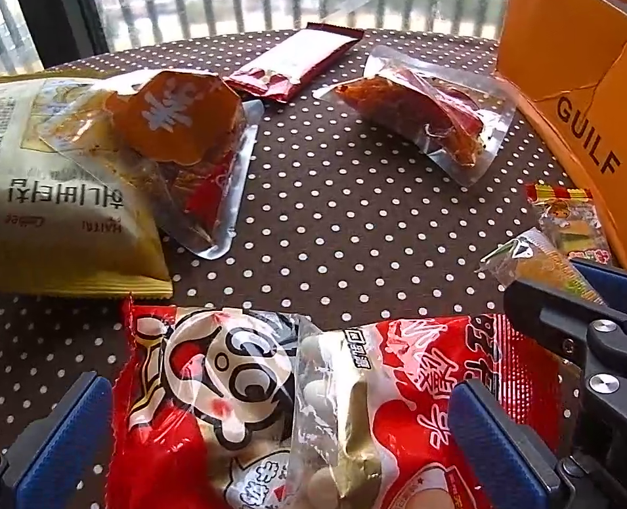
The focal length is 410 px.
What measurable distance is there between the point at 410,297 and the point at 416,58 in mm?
235

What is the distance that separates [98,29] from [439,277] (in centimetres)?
56.8

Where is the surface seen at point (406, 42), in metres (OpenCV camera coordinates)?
(0.087, -0.192, 0.329)

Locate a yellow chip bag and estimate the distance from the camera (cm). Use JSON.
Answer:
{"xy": [26, 199], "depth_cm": 14.0}

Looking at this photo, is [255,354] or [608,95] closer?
[255,354]

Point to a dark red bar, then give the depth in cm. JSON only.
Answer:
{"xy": [293, 60], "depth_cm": 28.4}

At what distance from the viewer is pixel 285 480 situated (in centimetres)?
10.0

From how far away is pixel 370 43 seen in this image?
0.32 meters

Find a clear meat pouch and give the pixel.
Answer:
[427,114]

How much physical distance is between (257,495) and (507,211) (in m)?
0.18

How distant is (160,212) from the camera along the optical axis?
179 millimetres

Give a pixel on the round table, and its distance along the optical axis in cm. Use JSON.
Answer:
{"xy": [341, 226], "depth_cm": 19.6}

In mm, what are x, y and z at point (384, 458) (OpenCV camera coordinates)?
(19, 52, 93)

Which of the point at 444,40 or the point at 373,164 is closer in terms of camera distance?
the point at 373,164

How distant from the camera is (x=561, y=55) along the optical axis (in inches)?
8.09

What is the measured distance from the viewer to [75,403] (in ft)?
0.26

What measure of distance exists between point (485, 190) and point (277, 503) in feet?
0.62

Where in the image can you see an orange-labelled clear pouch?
(176, 146)

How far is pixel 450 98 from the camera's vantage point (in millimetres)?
264

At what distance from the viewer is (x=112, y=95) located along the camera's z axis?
0.18 metres

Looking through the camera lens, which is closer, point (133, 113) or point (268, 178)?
point (133, 113)

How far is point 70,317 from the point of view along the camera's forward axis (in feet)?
0.53

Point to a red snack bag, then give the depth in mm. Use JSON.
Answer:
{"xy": [306, 443], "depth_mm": 101}
